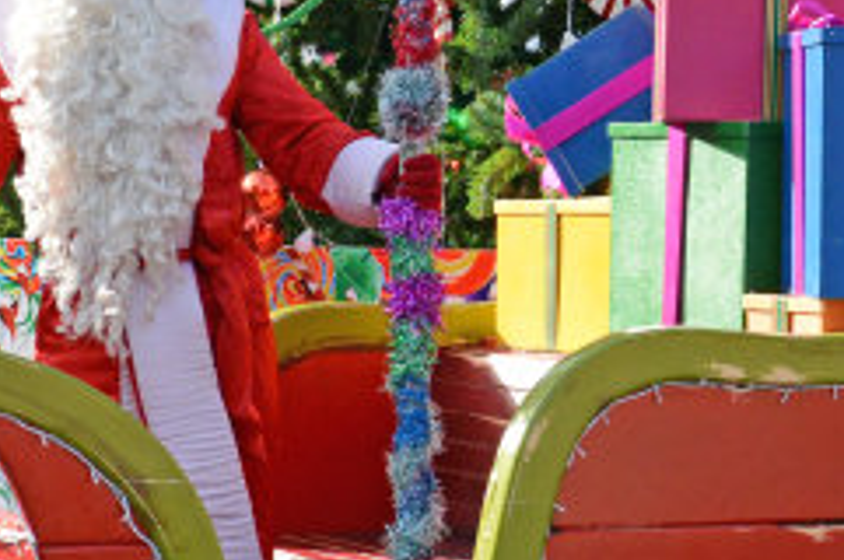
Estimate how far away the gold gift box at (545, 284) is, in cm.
337.1
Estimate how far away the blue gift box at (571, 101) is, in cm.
335.4
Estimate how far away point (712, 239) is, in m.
2.998
